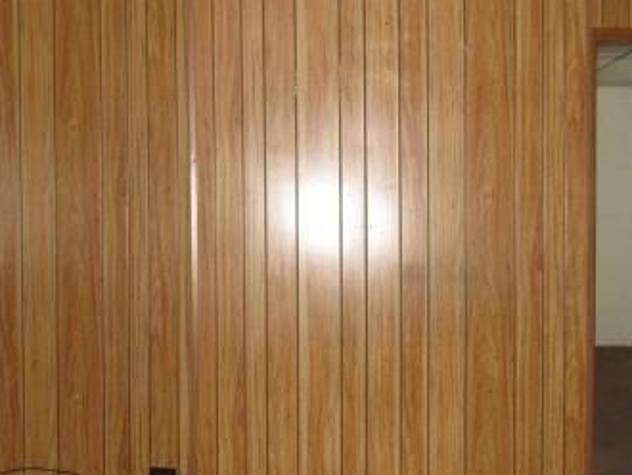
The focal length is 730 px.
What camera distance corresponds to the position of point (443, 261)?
10.9ft

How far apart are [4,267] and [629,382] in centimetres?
493

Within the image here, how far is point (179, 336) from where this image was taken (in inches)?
146

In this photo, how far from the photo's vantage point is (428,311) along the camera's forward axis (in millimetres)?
3325

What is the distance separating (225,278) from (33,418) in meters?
1.29

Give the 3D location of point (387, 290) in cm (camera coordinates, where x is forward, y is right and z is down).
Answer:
(333, 33, 24)

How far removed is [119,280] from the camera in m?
3.72

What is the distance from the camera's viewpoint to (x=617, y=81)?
7328 mm

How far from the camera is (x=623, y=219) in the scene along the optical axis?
755cm

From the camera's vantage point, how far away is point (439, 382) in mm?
3322

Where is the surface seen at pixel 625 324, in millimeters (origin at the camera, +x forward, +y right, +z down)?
(7546, 3276, 924)

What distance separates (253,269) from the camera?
335cm

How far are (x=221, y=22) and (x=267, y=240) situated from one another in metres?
1.01

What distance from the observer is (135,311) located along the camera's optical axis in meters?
3.72

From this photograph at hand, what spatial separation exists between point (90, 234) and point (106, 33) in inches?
39.5

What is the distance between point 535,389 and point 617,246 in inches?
189

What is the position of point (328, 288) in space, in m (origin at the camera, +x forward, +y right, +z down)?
(3.34, 0.06, 0.23)

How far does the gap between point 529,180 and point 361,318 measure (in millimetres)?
997
